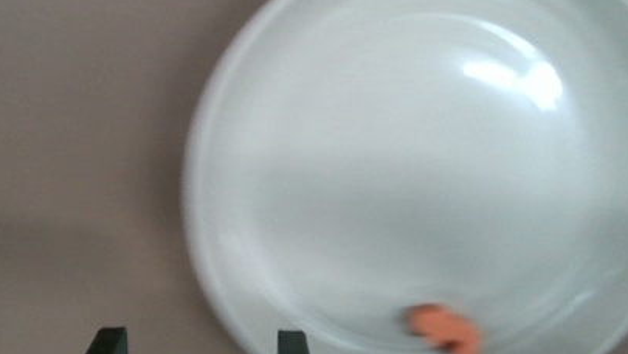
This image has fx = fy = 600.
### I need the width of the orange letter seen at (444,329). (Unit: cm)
Approximately 2.0 cm.

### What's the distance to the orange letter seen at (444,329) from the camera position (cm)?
Approximately 26.0 cm.

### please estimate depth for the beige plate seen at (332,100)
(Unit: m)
Approximately 0.244 m.

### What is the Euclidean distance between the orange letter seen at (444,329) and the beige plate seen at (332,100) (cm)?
Approximately 11.2 cm.

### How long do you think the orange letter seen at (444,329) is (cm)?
Approximately 3.6 cm.

